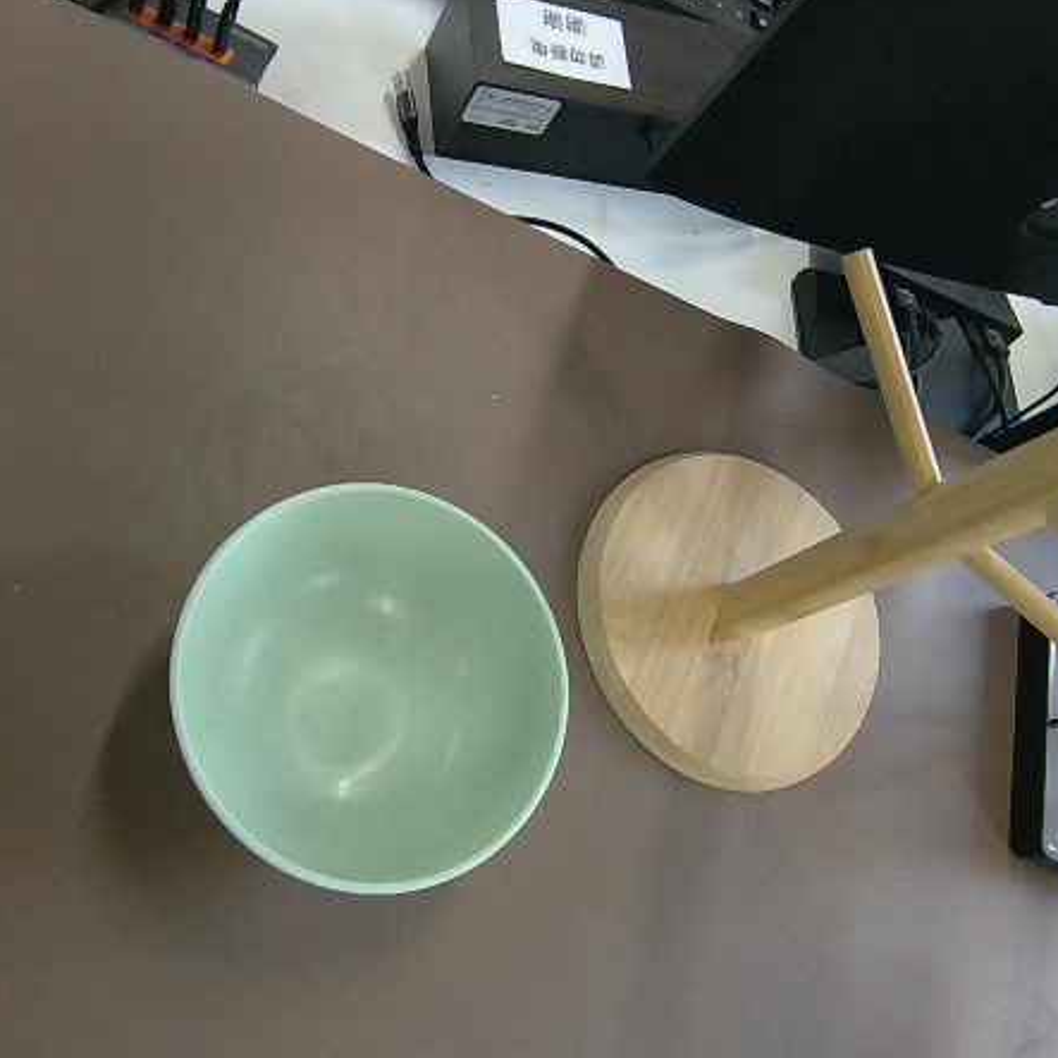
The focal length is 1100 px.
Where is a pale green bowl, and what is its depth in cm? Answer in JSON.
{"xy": [371, 686], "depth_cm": 40.6}
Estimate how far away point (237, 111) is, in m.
0.483
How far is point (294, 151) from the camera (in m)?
0.488
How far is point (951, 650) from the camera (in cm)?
53.6
